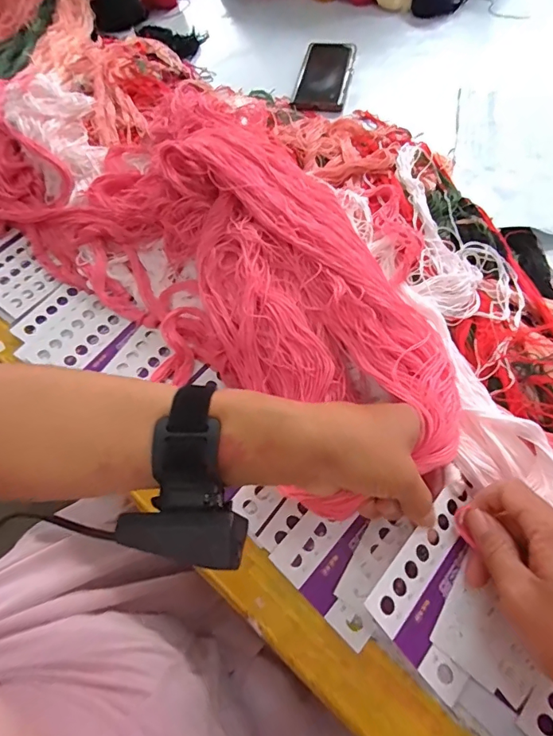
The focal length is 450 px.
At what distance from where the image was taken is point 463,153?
50.7 centimetres

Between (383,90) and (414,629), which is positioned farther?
(383,90)

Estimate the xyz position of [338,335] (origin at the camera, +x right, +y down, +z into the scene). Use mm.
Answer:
(53, -29, 362)

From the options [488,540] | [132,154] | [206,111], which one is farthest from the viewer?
[132,154]

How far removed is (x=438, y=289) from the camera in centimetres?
37.7

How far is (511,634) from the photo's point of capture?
29.9cm

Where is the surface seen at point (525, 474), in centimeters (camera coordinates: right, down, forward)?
(18.5, 7.8, 32.0)

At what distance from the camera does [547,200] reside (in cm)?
45.2

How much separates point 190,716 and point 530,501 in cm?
26.8

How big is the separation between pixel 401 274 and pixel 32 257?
407 mm

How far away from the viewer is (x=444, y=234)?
0.411 meters

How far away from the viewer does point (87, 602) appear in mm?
398

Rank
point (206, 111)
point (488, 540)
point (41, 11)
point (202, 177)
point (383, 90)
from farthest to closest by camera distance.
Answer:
point (41, 11)
point (383, 90)
point (206, 111)
point (202, 177)
point (488, 540)

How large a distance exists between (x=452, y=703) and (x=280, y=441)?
20.1 centimetres

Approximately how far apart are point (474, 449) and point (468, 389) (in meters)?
0.048

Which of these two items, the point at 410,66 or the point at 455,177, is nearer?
the point at 455,177

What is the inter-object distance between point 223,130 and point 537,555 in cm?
44.0

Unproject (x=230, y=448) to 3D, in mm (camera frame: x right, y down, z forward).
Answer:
(-24, 44, 267)

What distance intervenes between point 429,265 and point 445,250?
26 mm

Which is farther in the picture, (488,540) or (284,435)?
(488,540)

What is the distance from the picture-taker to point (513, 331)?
0.361 meters

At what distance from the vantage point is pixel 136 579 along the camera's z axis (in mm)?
421

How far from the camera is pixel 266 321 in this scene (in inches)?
14.39
